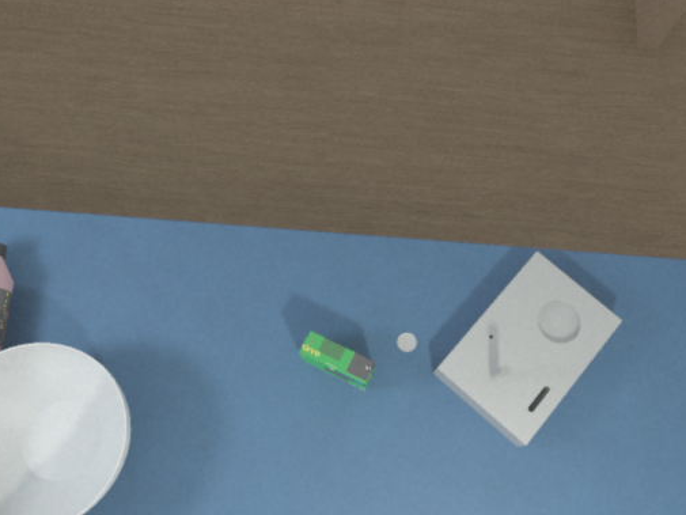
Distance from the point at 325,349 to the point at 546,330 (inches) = 9.4 inches
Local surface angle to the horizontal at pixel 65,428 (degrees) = 0 deg
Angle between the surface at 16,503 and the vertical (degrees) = 42 deg
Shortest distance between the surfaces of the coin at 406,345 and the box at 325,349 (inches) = 1.4 inches
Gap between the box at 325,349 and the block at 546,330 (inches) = 2.5 inches
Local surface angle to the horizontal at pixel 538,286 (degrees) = 0 deg
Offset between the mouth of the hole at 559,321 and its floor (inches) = 0.3 inches
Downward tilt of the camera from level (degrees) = 72 deg
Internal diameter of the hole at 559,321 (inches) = 1.8 inches
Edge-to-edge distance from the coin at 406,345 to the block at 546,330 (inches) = 1.3 inches
